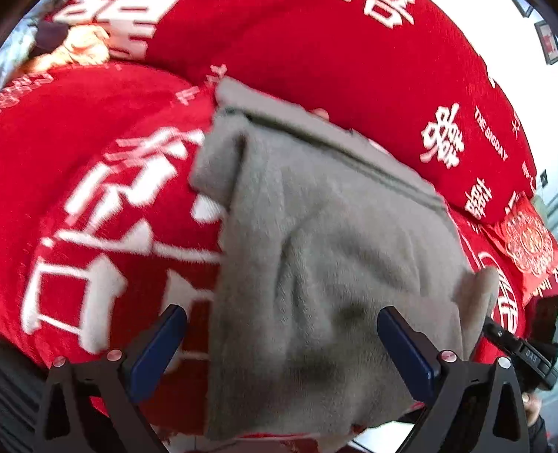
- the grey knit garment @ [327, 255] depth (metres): 0.156
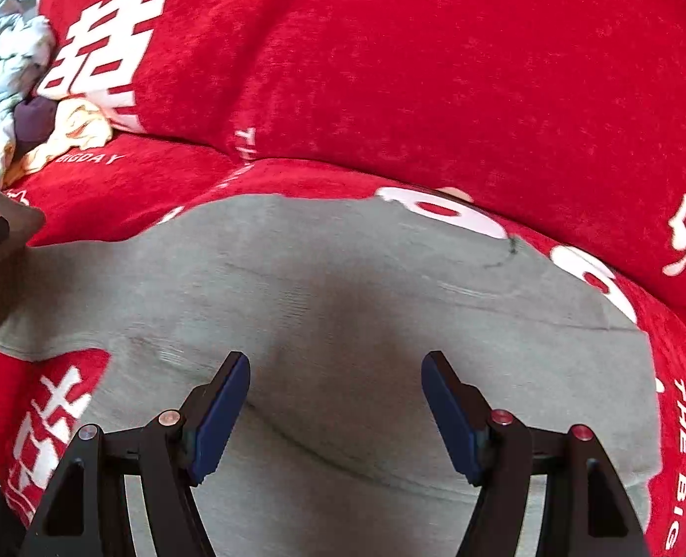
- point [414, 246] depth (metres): 0.240
